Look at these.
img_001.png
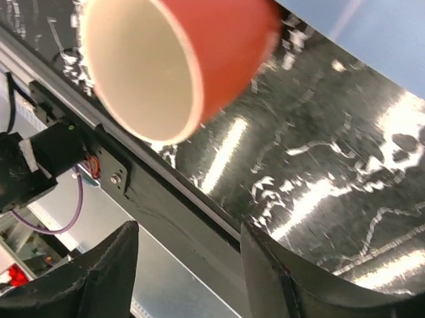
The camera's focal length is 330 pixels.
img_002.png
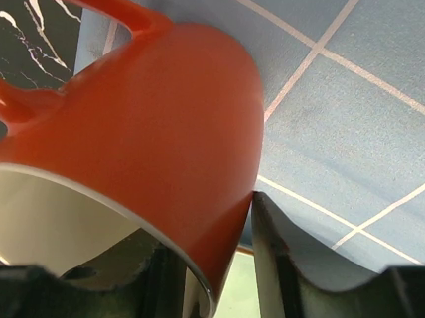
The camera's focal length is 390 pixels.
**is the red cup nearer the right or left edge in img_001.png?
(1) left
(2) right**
1

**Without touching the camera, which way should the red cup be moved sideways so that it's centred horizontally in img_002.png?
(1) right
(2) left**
1

